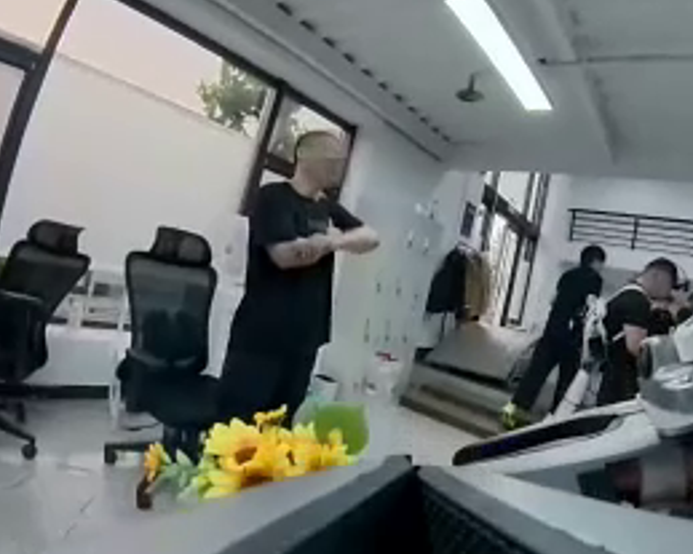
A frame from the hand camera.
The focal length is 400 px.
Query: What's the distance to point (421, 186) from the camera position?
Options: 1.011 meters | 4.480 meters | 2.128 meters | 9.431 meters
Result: 4.480 meters
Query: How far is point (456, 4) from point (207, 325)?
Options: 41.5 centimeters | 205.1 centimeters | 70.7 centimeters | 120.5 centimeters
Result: 205.1 centimeters
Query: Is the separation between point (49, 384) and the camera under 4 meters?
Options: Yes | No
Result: Yes
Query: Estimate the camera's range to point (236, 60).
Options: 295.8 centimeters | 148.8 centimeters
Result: 295.8 centimeters
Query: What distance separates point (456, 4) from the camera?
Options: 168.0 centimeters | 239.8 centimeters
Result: 168.0 centimeters
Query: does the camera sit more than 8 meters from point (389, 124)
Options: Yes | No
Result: No
